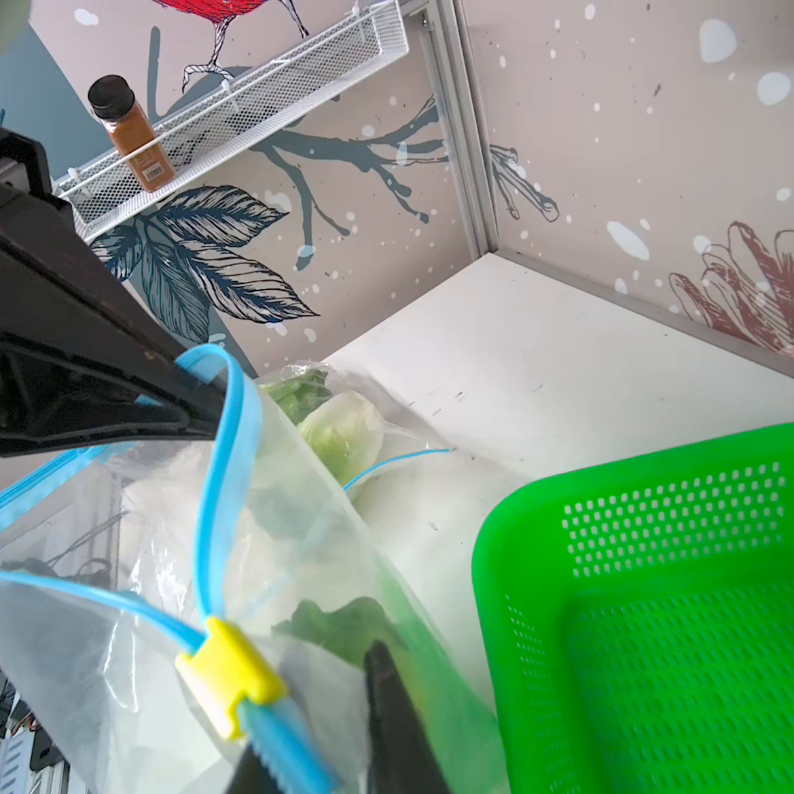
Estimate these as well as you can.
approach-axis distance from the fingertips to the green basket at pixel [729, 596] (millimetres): 169
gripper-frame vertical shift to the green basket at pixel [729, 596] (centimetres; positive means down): 16.7
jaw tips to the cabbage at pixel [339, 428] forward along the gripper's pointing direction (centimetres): 36.2
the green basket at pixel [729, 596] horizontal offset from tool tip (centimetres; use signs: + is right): 27.6
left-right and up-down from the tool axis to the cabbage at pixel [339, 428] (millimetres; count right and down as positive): (6, 152)
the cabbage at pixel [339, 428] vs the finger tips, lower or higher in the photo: higher
